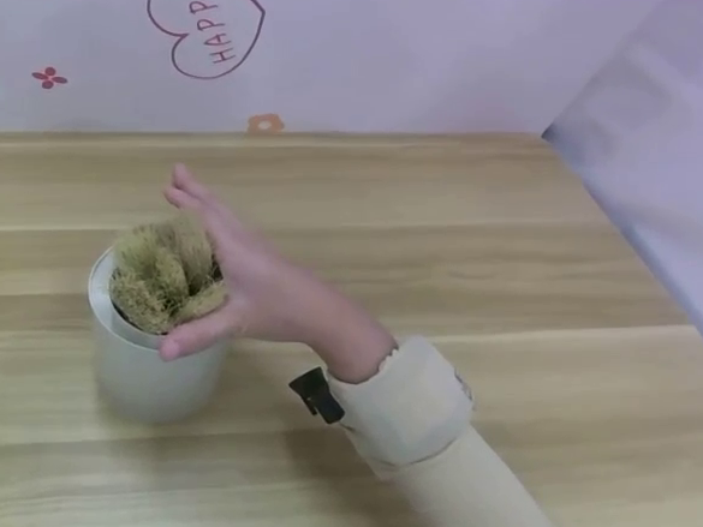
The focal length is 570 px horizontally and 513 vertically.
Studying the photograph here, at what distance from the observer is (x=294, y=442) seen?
0.46 metres

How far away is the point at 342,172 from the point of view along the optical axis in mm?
651

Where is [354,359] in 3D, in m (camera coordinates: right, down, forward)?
(0.000, 0.058, 0.338)

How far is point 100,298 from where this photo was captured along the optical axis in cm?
33.0

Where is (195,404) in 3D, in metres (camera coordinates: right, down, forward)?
(-0.118, 0.122, 0.443)

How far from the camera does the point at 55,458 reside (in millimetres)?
391

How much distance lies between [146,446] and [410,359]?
21.1cm

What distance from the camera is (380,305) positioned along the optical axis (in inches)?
22.65

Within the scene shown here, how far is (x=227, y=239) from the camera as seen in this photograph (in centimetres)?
33.8

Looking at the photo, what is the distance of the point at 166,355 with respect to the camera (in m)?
0.30

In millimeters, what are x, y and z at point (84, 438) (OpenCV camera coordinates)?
(-192, 147, 405)

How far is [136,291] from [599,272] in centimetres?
49.6

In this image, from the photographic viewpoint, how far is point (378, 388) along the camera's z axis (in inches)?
13.40

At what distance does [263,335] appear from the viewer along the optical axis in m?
0.33
